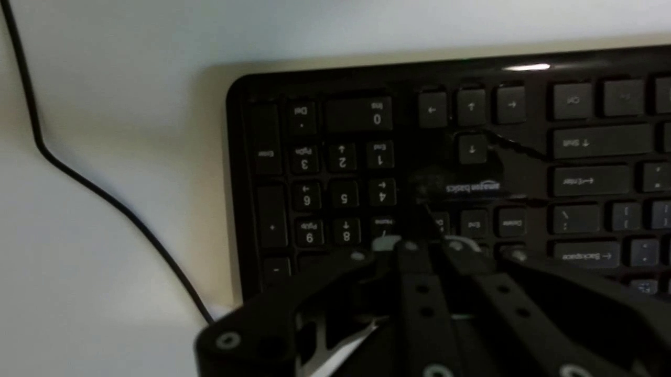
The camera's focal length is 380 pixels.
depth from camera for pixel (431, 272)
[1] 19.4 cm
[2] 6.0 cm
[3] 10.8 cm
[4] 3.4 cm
3
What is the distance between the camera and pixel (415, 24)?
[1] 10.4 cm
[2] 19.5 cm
2
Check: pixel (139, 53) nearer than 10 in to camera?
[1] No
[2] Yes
2
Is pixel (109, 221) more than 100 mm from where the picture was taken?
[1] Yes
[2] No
1
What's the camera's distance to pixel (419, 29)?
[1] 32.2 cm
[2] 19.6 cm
2
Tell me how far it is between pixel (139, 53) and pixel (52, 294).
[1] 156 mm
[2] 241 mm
1
